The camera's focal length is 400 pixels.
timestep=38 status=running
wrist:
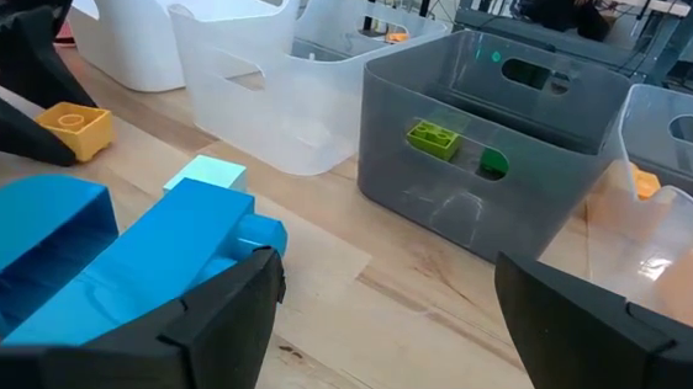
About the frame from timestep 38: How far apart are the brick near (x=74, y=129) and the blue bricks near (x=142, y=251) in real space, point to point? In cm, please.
13.8 cm.

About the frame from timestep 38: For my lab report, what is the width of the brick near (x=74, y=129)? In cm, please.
3.9 cm.

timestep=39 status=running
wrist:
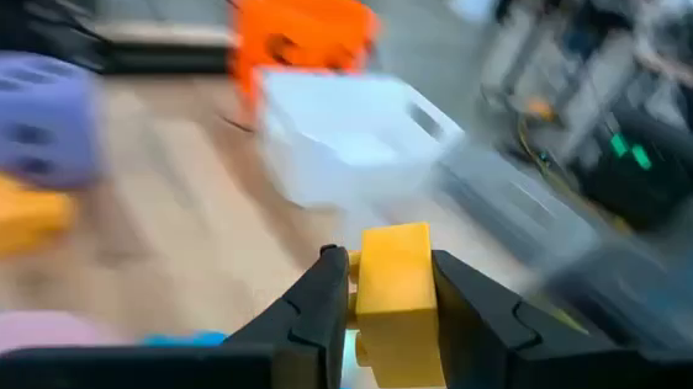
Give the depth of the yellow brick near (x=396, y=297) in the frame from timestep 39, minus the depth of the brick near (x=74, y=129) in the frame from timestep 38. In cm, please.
-15.1 cm.

